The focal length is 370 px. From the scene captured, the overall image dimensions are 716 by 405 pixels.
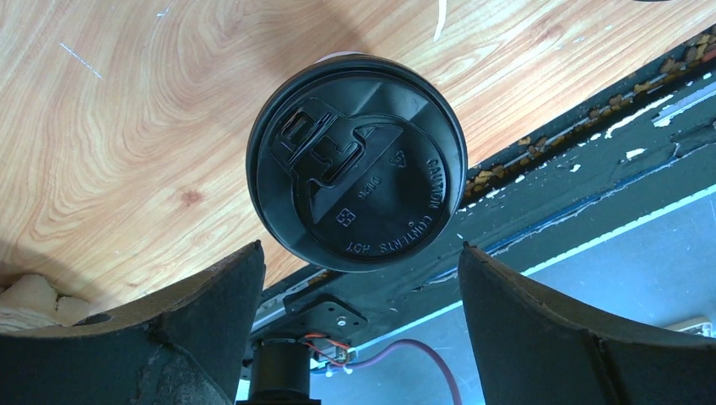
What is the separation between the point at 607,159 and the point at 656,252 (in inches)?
6.26

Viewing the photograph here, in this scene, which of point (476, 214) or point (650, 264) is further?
point (650, 264)

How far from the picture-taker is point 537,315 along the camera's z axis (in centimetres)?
8.2

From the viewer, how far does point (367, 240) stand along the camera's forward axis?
0.15m

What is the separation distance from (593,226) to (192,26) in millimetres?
342

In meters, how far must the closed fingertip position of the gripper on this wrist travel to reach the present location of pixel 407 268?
0.21

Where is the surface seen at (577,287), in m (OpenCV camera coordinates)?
(0.231, 0.088, 0.392)

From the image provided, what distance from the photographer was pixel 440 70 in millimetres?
217

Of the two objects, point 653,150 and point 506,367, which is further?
point 653,150

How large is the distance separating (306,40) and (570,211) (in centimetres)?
25.0

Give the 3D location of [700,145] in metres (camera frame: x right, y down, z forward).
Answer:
(0.252, -0.045, 0.271)

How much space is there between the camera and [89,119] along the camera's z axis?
0.22 meters

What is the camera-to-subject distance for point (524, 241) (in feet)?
1.08

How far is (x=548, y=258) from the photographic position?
1.149ft

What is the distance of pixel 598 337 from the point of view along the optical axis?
0.205 ft

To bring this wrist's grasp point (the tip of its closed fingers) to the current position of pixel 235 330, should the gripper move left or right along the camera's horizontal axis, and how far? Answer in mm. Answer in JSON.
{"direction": "left", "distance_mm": 39}

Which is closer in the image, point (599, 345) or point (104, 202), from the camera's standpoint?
point (599, 345)

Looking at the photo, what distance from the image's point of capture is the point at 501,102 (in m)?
0.23

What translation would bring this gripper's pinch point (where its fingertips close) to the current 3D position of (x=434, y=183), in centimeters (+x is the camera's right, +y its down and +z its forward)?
(2.9, -2.6, -0.6)

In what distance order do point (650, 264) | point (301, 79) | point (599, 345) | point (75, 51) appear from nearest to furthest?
point (599, 345) → point (301, 79) → point (75, 51) → point (650, 264)

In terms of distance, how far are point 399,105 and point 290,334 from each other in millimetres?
331

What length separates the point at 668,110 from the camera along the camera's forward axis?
0.25 metres

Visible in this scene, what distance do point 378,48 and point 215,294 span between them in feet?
0.53

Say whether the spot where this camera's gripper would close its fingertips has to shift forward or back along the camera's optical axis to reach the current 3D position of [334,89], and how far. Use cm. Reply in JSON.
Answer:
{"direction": "back", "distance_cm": 2.7}

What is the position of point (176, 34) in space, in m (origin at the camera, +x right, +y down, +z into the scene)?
(-0.099, -0.091, 0.190)

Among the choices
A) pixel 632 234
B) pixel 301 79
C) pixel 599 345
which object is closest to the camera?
pixel 599 345

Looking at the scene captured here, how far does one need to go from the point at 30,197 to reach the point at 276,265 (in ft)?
0.60
